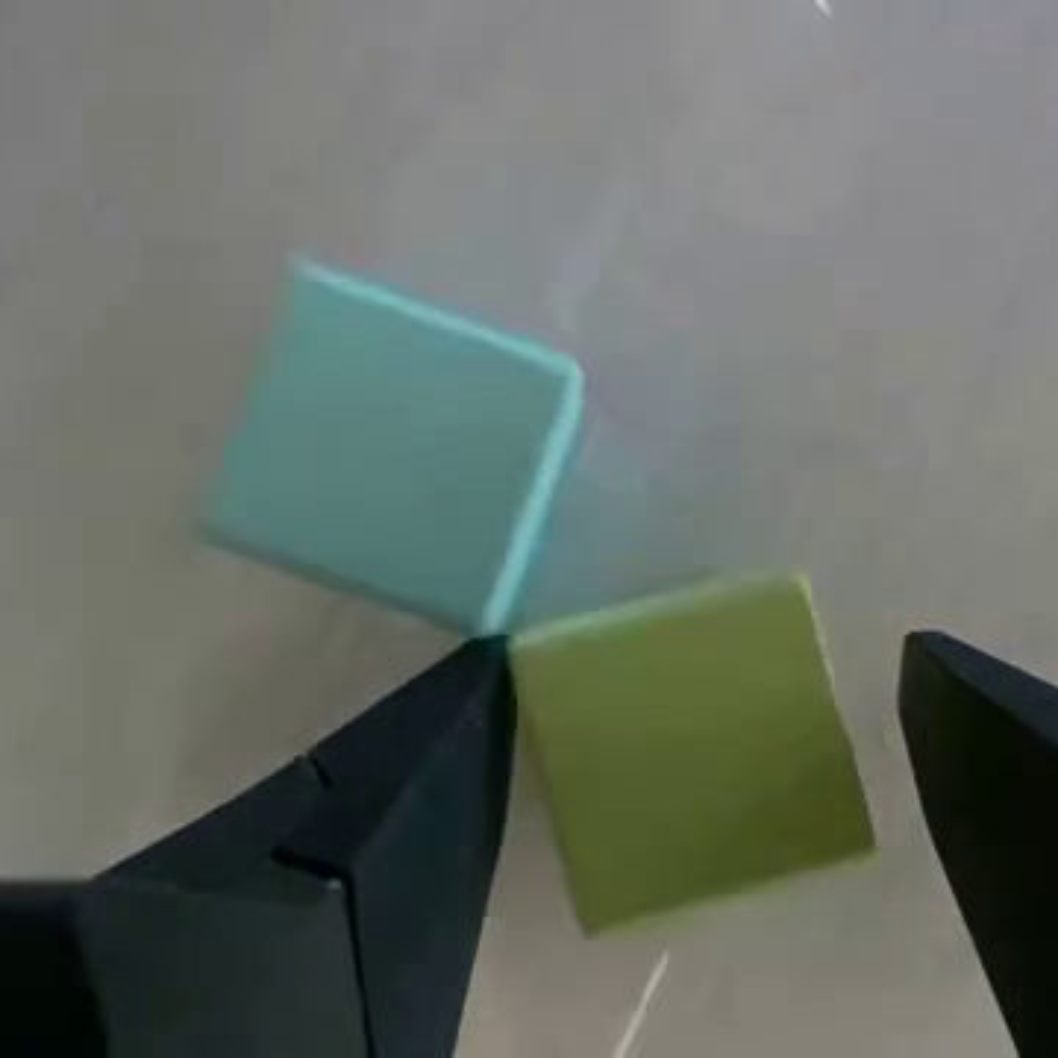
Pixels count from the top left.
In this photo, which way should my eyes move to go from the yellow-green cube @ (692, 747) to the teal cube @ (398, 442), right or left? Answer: left
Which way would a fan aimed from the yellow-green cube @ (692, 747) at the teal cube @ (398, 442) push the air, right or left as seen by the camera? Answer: left
